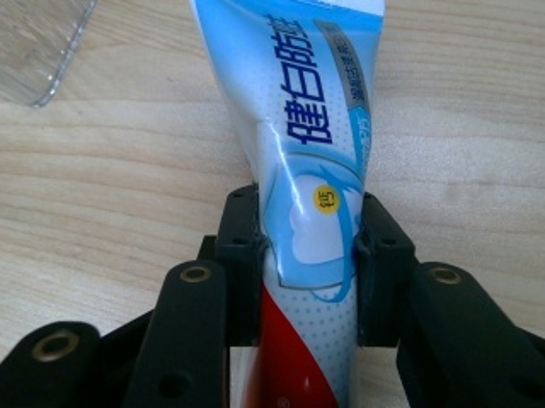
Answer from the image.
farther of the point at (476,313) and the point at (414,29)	the point at (414,29)
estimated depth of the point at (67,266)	4.9 inches
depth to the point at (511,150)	4.8 inches
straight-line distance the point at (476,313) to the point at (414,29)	4.2 inches
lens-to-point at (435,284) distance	2.7 inches
